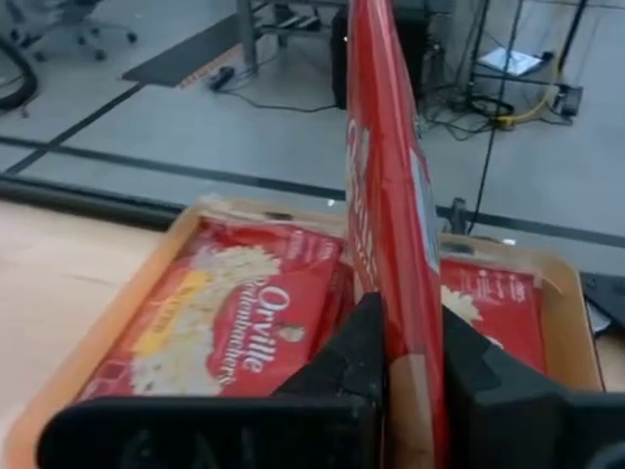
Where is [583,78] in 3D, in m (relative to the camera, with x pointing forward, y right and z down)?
(2.701, 1.836, -1.054)

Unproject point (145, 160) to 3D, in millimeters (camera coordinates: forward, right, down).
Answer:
(1908, -727, -322)

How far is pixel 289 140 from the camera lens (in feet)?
6.638

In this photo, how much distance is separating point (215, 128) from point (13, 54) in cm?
136.9

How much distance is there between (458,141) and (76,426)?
7.362 ft

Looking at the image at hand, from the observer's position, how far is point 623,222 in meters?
1.640

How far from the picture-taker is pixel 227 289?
23.8cm

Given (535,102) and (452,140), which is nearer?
(452,140)

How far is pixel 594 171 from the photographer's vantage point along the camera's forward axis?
1916 mm

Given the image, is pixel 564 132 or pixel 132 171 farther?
pixel 564 132

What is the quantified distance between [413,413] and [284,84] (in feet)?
8.379

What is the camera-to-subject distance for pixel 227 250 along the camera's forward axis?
0.863 feet

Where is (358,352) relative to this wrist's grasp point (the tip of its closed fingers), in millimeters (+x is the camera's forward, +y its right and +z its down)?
(-37, -11, 1)

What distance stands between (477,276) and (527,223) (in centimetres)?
161.5

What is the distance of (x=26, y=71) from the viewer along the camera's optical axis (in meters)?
2.479

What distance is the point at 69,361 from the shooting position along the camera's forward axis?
0.674ft

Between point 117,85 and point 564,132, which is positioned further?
point 117,85

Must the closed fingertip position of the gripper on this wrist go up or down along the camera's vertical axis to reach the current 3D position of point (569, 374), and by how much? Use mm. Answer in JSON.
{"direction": "down", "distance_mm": 49}

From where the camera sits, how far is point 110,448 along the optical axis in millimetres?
38

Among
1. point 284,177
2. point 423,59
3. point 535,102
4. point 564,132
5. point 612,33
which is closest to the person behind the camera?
point 284,177

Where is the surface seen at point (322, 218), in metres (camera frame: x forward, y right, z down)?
(0.269, 0.007, -0.010)

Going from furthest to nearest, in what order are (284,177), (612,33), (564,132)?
(612,33)
(564,132)
(284,177)

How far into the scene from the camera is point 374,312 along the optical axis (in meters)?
0.089

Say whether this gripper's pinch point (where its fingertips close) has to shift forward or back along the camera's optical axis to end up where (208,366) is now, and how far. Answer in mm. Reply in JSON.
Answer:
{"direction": "forward", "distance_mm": 96}

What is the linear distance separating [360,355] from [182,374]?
0.151 metres

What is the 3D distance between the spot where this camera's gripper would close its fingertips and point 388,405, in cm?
3.7
